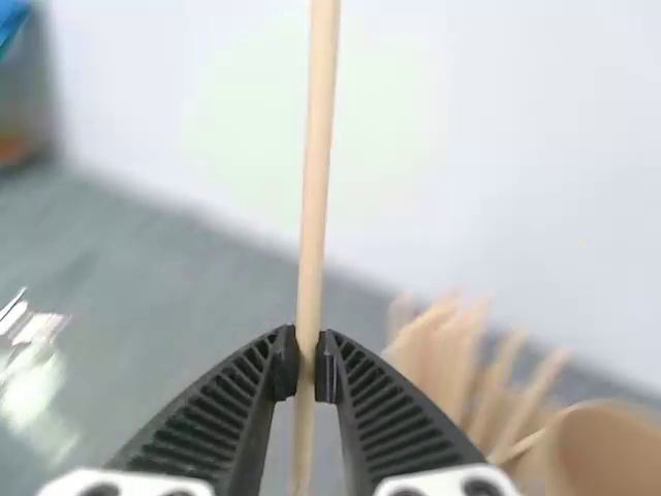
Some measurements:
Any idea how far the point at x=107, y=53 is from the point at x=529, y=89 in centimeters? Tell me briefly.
43.0 centimetres or so.
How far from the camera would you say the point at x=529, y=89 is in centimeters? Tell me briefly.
It's 38.9 centimetres away.
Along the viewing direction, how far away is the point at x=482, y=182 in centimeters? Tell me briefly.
Maybe 44.5 centimetres.
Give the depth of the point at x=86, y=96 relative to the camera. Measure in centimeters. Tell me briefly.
I'd say 54.7 centimetres.
